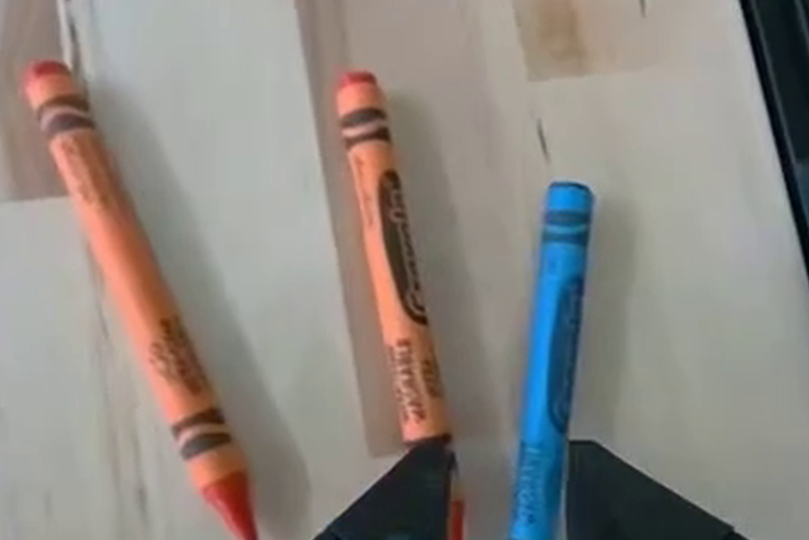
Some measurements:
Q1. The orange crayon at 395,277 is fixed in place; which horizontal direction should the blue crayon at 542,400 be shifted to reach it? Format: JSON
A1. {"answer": "left"}

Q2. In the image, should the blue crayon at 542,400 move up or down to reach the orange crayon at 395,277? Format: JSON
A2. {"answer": "up"}

